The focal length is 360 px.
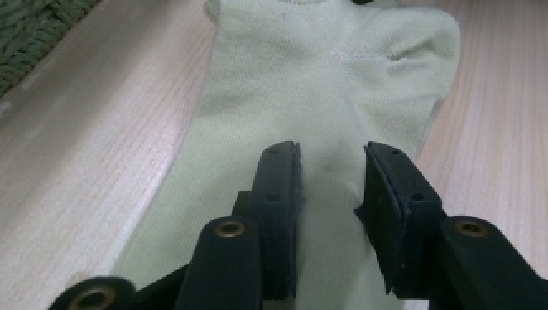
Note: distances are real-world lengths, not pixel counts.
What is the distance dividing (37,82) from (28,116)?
13mm

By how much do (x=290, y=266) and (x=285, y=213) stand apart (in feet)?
0.035

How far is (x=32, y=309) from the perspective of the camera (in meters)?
0.091

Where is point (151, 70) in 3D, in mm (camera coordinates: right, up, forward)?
(-43, 30, 128)

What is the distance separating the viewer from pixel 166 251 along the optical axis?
0.086 m

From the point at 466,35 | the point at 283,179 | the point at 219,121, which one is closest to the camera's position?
the point at 283,179

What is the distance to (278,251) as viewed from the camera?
0.234ft

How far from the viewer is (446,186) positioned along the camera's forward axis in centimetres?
12.5

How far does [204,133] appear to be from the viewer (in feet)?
0.333

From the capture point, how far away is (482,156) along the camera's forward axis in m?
0.134

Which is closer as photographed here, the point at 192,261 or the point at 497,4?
the point at 192,261

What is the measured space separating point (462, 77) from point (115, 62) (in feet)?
0.460

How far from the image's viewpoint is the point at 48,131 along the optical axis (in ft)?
0.368

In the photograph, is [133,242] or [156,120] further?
[156,120]

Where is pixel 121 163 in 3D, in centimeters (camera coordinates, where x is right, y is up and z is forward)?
(-4.6, -0.2, 11.1)

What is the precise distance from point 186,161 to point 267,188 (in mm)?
34

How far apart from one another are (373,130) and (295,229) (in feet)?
0.158

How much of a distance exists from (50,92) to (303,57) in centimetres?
8.2

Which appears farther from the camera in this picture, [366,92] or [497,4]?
[497,4]

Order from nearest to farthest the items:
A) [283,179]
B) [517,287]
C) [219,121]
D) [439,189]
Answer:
[517,287]
[283,179]
[219,121]
[439,189]

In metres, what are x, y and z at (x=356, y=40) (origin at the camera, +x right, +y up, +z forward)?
(0.030, 0.041, 0.126)

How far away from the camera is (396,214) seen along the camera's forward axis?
0.236ft

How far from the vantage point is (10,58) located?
0.364 ft
